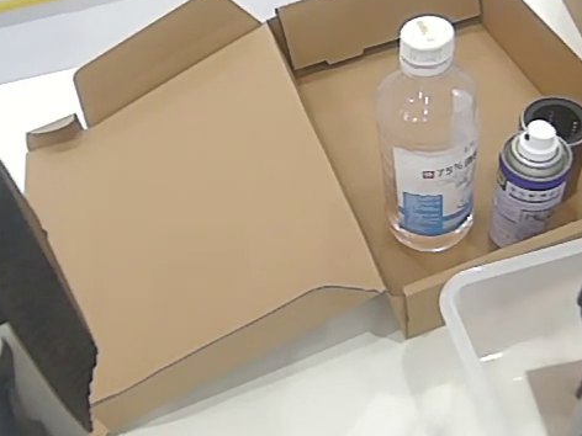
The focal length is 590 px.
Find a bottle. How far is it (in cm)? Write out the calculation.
Position in the image: (427, 111)
Edges: (380, 138), (477, 129)
Apparent size = sqrt((477 - 380)**2 + (138 - 129)**2) = 97 px
Physical size ~ 6.0 cm
Depth = focal length * physical size / apparent size = 590 * 6.0 / 97 = 36.5 cm
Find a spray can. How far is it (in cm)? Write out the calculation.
Position in the image: (536, 160)
Edges: (498, 180), (565, 190)
Apparent size = sqrt((565 - 498)**2 + (190 - 180)**2) = 68 px
Physical size ~ 4.2 cm
Depth = focal length * physical size / apparent size = 590 * 4.2 / 68 = 36.4 cm
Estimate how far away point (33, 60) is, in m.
2.093
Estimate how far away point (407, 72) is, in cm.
34.3
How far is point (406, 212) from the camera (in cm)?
41.8
